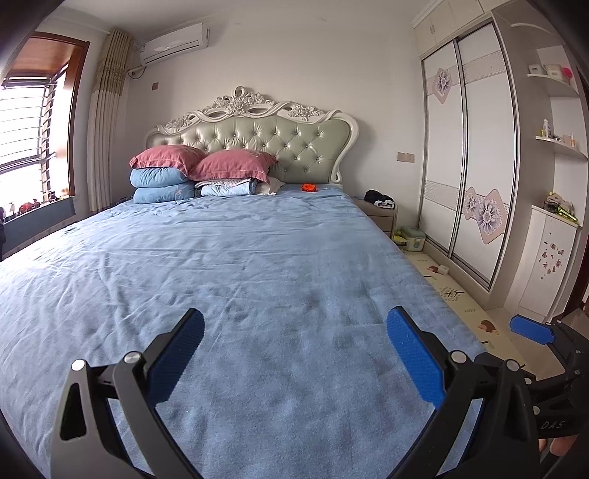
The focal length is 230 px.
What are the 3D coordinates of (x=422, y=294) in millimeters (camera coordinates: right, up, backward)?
(267, -101, -418)

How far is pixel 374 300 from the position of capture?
400mm

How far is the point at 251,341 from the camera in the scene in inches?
11.71

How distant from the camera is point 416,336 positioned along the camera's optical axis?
0.269 ft

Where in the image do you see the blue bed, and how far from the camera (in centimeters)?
[239, 258], 56.9 centimeters

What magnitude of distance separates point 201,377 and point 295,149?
190.1 centimetres

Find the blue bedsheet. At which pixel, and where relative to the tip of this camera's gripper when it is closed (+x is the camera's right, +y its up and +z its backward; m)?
(258,265), offset (-0.089, -0.010, -0.404)

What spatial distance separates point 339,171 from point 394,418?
196.8 centimetres

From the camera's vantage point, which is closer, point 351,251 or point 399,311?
point 399,311

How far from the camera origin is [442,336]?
0.958ft

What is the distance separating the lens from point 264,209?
3.661 feet

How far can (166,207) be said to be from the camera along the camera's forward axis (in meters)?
1.277

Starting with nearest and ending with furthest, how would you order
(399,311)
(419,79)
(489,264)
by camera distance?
(399,311) < (489,264) < (419,79)

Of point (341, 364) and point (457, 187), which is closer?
point (341, 364)

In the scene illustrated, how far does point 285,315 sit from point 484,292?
1.466 m

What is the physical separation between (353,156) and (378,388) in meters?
2.047

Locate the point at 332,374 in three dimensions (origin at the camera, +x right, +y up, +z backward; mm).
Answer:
(45, -156, -243)

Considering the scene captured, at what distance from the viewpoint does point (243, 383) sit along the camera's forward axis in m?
0.228

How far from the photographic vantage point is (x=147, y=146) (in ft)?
6.009
